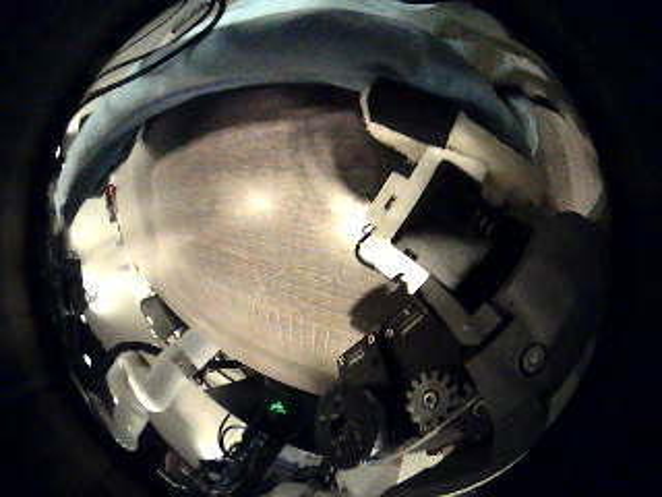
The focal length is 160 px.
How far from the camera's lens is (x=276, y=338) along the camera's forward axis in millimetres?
123

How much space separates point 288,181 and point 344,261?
51 millimetres

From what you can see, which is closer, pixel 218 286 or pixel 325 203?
pixel 325 203

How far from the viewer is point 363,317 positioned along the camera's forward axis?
0.09m

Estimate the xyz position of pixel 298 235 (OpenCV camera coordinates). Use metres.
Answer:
(-0.014, -0.005, 0.084)

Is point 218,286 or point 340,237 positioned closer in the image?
point 340,237

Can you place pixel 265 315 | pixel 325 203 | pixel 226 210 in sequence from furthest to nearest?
pixel 265 315 > pixel 226 210 > pixel 325 203

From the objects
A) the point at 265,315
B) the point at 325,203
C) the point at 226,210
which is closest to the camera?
the point at 325,203

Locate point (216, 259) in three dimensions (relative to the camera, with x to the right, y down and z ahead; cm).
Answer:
(-9.3, 1.3, 11.5)

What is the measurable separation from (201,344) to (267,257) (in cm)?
42.6

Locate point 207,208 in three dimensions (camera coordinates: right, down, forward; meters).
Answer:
(-0.091, -0.028, 0.101)

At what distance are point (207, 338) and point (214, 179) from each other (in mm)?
263

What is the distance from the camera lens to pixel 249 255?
0.330ft

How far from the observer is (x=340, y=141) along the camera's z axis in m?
0.06

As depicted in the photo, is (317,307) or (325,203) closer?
(325,203)

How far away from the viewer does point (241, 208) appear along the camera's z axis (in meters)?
0.09

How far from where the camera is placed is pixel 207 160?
8.9 centimetres

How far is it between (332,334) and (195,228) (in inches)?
5.70

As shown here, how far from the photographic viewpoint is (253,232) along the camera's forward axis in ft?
0.31

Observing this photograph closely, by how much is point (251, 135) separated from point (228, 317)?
168 millimetres

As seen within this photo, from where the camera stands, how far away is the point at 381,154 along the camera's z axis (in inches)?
2.38

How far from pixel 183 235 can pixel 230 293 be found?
82mm

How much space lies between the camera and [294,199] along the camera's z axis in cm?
7.9
